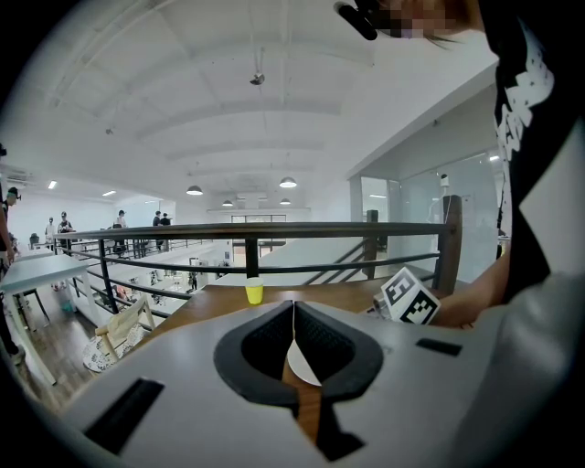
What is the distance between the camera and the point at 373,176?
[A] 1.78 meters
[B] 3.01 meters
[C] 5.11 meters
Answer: [B]
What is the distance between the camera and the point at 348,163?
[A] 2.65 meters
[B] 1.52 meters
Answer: [A]
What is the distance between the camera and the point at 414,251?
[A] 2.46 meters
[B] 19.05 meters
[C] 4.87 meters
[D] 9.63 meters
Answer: [A]
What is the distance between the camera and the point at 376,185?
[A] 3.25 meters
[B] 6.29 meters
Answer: [A]
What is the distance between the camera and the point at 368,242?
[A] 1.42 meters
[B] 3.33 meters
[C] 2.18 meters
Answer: [C]
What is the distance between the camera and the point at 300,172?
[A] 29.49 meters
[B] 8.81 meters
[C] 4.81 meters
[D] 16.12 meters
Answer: [C]
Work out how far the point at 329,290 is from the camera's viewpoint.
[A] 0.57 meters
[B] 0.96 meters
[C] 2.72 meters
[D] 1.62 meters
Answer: [A]
